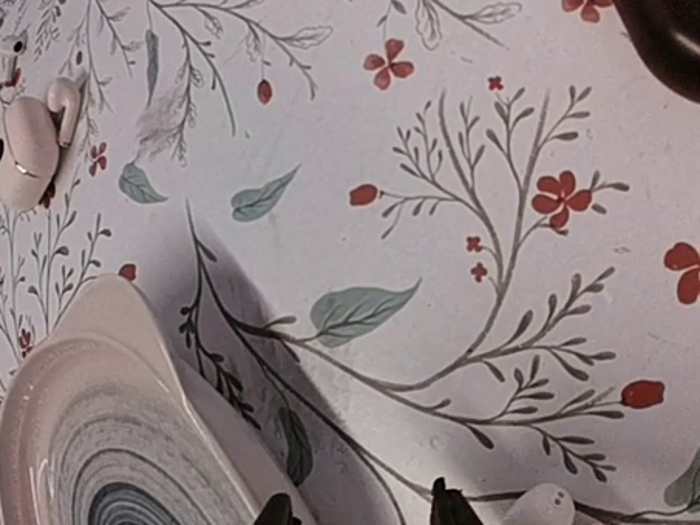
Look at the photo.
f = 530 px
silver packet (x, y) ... silver packet not found
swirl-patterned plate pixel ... (91, 493)
